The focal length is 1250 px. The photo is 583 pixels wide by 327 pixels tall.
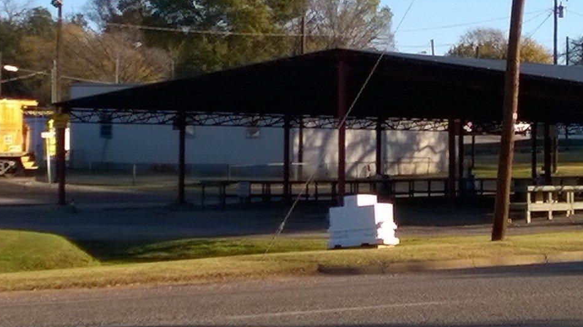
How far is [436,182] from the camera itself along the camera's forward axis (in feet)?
198

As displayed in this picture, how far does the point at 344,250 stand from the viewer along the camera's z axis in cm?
2355

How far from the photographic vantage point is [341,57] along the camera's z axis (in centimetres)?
3365

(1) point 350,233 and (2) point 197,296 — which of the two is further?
(1) point 350,233

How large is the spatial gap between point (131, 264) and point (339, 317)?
1073 centimetres

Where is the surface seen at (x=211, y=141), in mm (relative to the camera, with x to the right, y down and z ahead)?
(-4159, -1139, 65193)

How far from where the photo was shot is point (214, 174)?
6500 cm

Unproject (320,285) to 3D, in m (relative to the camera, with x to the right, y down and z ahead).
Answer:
(0.40, 1.71, 17.50)

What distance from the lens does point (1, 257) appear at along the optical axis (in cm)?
2562

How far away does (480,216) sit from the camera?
37626mm

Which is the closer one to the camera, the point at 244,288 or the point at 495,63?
the point at 244,288

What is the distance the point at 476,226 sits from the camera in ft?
107

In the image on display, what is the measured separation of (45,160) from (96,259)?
1757 inches

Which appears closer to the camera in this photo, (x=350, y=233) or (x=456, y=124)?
(x=350, y=233)

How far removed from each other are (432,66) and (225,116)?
19512mm

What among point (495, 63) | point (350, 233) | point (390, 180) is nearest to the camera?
point (350, 233)

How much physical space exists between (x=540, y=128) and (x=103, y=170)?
23.5 m

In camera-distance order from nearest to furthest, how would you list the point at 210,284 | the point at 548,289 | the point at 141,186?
1. the point at 548,289
2. the point at 210,284
3. the point at 141,186

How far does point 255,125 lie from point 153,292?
3534cm

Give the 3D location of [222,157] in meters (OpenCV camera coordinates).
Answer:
(-3.59, -0.31, 65.27)

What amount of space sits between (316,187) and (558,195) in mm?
12954

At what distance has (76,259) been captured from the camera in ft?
85.3

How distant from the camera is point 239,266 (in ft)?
65.9
